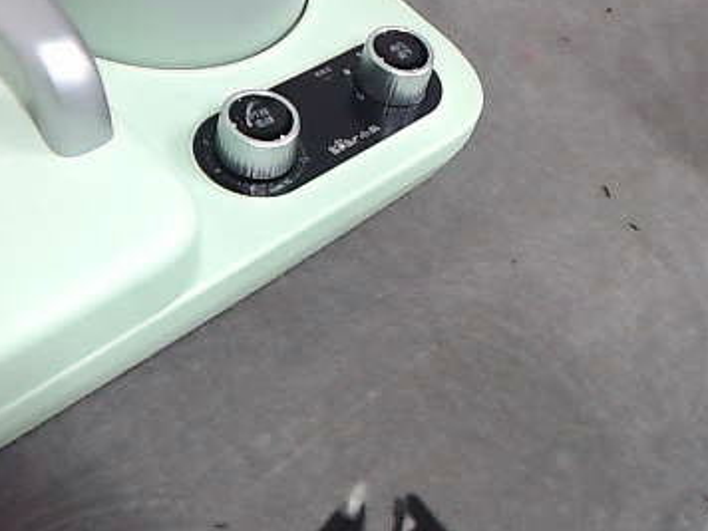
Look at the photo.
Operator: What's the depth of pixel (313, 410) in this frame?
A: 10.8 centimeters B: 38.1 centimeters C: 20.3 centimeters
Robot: B: 38.1 centimeters
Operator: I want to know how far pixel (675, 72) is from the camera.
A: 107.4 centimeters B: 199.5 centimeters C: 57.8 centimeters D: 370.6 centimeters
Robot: C: 57.8 centimeters
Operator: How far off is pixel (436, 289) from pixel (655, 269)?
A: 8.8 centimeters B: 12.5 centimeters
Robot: B: 12.5 centimeters
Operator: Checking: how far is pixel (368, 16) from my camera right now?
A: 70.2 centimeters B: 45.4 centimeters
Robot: B: 45.4 centimeters
